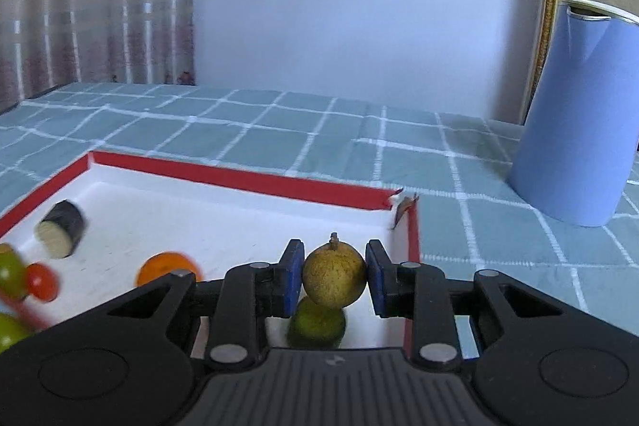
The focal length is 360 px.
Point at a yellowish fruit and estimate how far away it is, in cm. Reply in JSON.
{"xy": [334, 274], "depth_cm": 12.1}
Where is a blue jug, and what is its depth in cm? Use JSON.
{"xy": [572, 162], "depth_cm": 30.3}
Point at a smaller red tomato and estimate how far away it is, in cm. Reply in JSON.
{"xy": [42, 283], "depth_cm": 16.8}
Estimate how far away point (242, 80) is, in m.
1.247
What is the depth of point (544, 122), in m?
0.330
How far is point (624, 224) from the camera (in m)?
0.311
